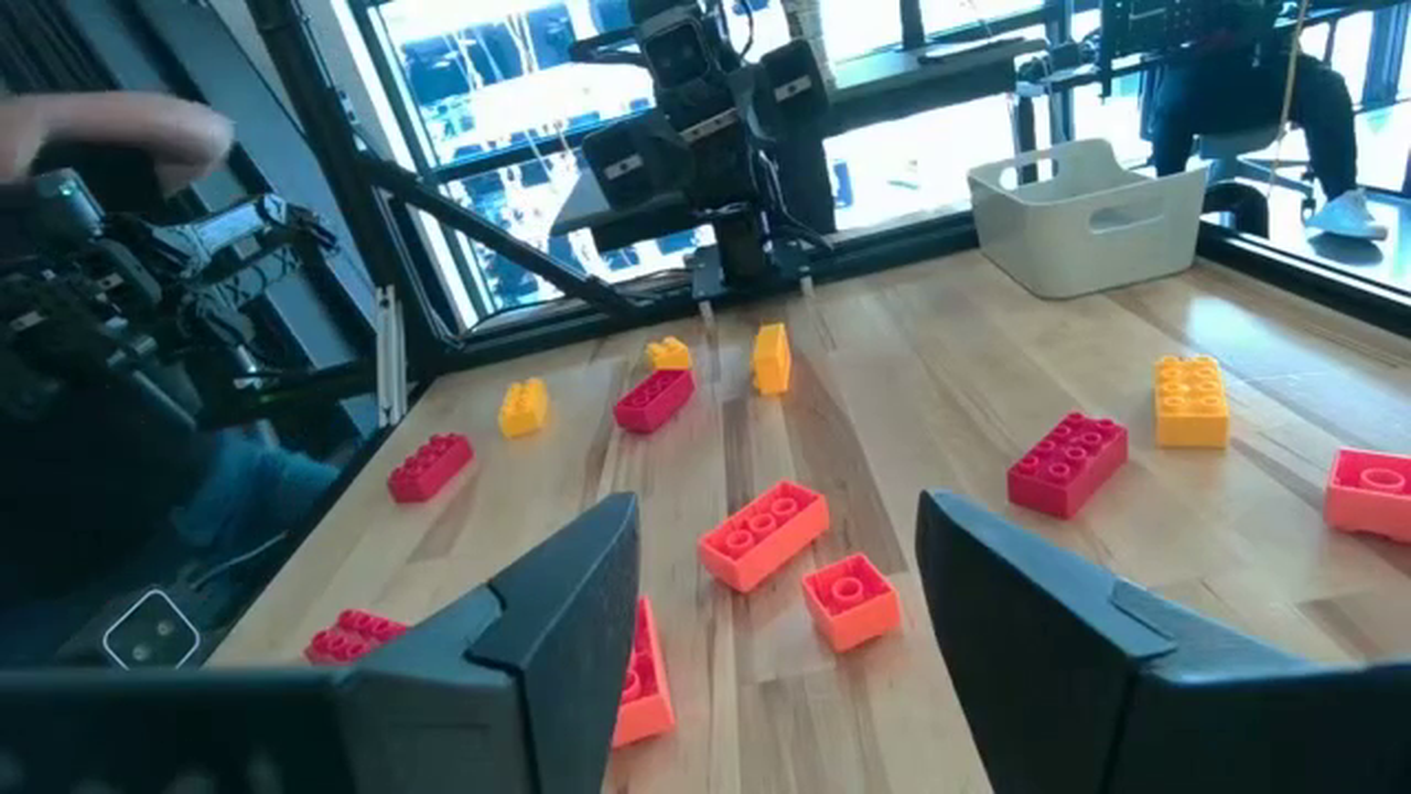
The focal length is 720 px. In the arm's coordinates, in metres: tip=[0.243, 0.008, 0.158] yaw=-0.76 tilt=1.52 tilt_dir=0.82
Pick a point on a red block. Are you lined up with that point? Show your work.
Red block: pixel (1074, 459)
Going straight down, the gripper lands: below the picture
Offset right in the picture ≈ 0.139 m
Offset up in the picture ≈ 0.221 m
Picture right, in the arm's axes = (cos(yaw), sin(yaw)) = (cos(-0.76), sin(-0.76)) = (0.725, -0.689)
Picture up, in the arm's axes = (-sin(yaw), cos(yaw)) = (0.689, 0.725)
Move = offset right × picture right + offset up × picture up = 0.139 × (0.725, -0.689) + 0.221 × (0.689, 0.725) = (0.253, 0.064) m
Goal = tip + move = (0.243, 0.008) + (0.253, 0.064) = (0.496, 0.072) m
Distance to move = √(0.253² + 0.064²) = 0.261 m
Lined up (within 0.02 m)? 0.261 ≥ 0.02, so no
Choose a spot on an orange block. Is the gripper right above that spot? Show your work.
Orange block: pixel (766, 532)
Going straight down, the gripper lands: below the picture
Offset right in the picture ≈ -0.020 m
Offset up in the picture ≈ 0.211 m
Picture right, in the arm's axes = (cos(yaw), sin(yaw)) = (cos(-0.76), sin(-0.76)) = (0.725, -0.689)
Picture up, in the arm's axes = (-sin(yaw), cos(yaw)) = (0.689, 0.725)
Move = offset right × picture right + offset up × picture up = -0.020 × (0.725, -0.689) + 0.211 × (0.689, 0.725) = (0.131, 0.167) m
Goal = tip + move = (0.243, 0.008) + (0.131, 0.167) = (0.374, 0.175) m
Distance to move = √(0.131² + 0.167²) = 0.212 m
Lined up (within 0.02 m)? 0.212 ≥ 0.02, so no
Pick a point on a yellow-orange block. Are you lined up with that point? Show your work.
Yellow-orange block: pixel (1193, 409)
Going straight down, the gripper lands: below the picture
Offset right in the picture ≈ 0.211 m
Offset up in the picture ≈ 0.244 m
Picture right, in the arm's axes = (cos(yaw), sin(yaw)) = (cos(-0.76), sin(-0.76)) = (0.725, -0.689)
Picture up, in the arm's axes = (-sin(yaw), cos(yaw)) = (0.689, 0.725)
Move = offset right × picture right + offset up × picture up = 0.211 × (0.725, -0.689) + 0.244 × (0.689, 0.725) = (0.321, 0.032) m
Goal = tip + move = (0.243, 0.008) + (0.321, 0.032) = (0.564, 0.040) m
Distance to move = √(0.321² + 0.032²) = 0.323 m
Lined up (within 0.02 m)? 0.323 ≥ 0.02, so no
